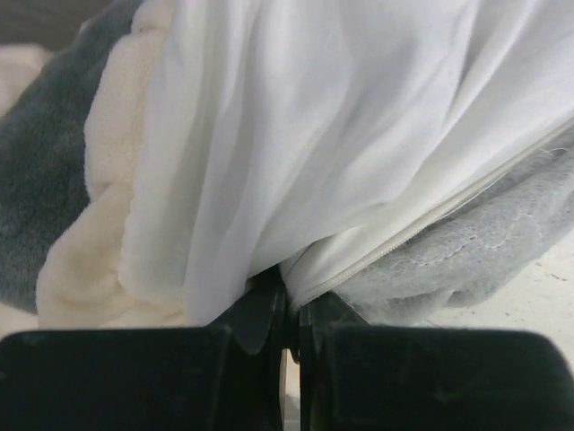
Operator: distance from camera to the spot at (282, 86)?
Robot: 11.7 centimeters
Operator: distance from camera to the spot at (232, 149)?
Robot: 11.5 centimeters
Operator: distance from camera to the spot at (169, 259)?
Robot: 12.8 centimeters
